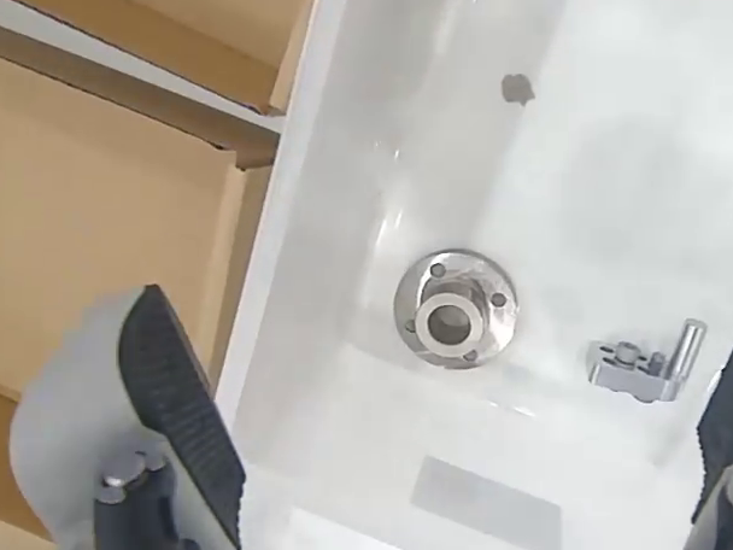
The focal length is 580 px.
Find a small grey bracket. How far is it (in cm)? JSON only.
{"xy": [646, 366], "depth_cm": 26.2}
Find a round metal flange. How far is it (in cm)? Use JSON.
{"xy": [457, 309], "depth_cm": 26.2}
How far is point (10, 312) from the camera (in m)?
0.316
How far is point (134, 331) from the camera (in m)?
0.101
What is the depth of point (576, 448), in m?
0.282
